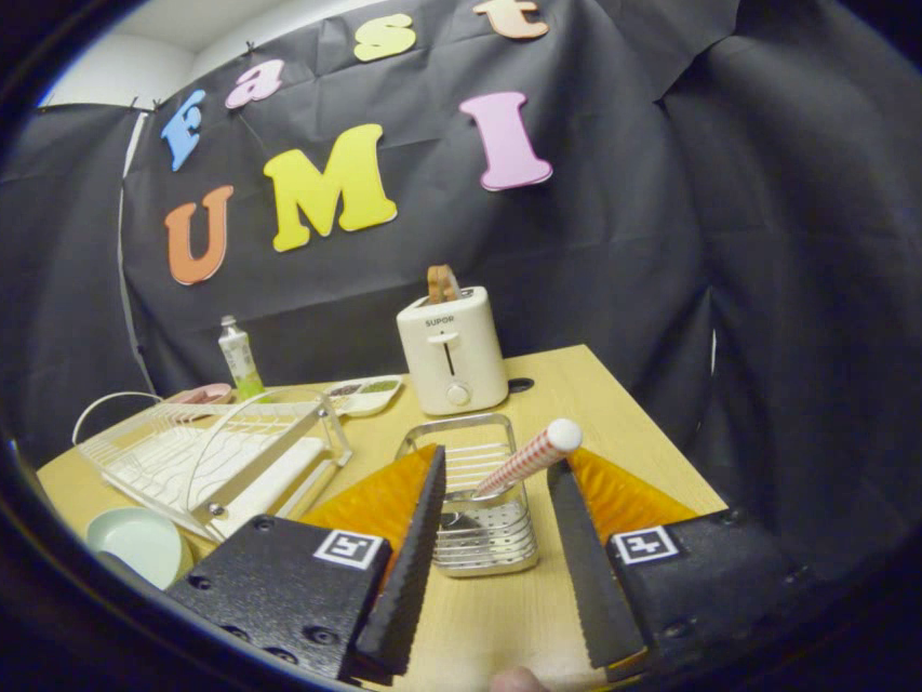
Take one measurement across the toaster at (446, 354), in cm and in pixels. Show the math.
Real size ≈ 12.1 cm
Edge pixels: (408, 363), (498, 342)
Size in pixels = √((498 − 408)² + (363 − 342)²) = 92 px
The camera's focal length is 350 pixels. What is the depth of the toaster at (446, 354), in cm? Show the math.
Distance from the camera = focal length × real size / size in pixels = 350 × 12.1 / 92 = 46.0 cm
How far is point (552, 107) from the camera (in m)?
0.688
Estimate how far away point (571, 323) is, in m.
0.766
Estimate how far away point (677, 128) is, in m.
0.652
